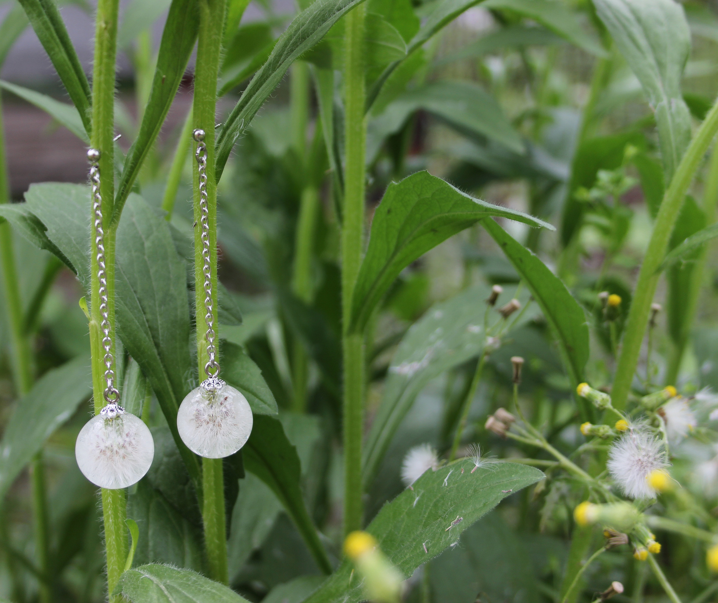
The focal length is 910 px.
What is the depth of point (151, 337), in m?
0.239
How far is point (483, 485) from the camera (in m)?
0.220
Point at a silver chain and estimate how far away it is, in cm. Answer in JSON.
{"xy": [102, 291], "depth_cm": 21.6}
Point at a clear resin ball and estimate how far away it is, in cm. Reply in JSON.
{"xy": [215, 419], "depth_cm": 21.5}
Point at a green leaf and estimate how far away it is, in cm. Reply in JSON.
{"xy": [155, 310], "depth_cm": 24.3}
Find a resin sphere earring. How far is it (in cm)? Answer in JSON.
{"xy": [112, 427], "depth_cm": 21.1}
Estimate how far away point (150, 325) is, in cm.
24.0
